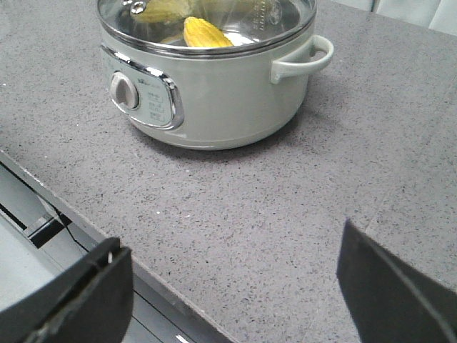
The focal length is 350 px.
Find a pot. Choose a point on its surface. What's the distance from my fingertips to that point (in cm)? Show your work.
Where the fingertips would meet: pixel (235, 259), depth ~ 11.7 cm
Pot: pixel (193, 98), depth ~ 34.1 cm
Ahead = object depth - fingertip depth = 34.1 - 11.7 = 22.4 cm
Right of the fingertips ~ -3.5 cm
Down from the fingertips ~ -9.5 cm
Total distance = sqrt(ahead**2 + right**2 + down**2) = sqrt(22.4**2 + (-3.5)**2 + (-9.5)**2) = 24.6 cm
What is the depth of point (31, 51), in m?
0.580
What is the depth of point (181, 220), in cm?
35.5
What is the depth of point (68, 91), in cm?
50.3
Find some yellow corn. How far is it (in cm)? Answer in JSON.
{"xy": [202, 33], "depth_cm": 43.4}
